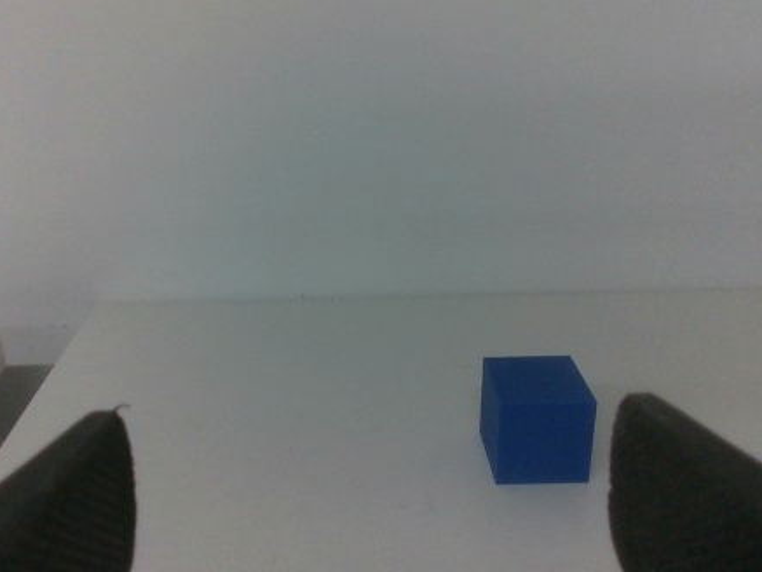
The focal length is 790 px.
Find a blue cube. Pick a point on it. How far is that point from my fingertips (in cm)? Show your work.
Where the fingertips would meet: pixel (370, 464), depth ≈ 11.9 cm
Blue cube: pixel (537, 396), depth ≈ 41.7 cm
Ahead = object depth − fingertip depth = 41.7 − 11.9 = 29.8 cm
Right of the fingertips ≈ 9.8 cm
Down from the fingertips ≈ 4.2 cm
Straight-line distance = √(ahead² + right² + down²) = √(29.8² + 9.8² + 4.2²) = 31.6 cm
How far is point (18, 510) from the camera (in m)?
0.088
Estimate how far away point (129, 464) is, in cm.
11.9
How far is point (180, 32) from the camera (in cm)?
58.0
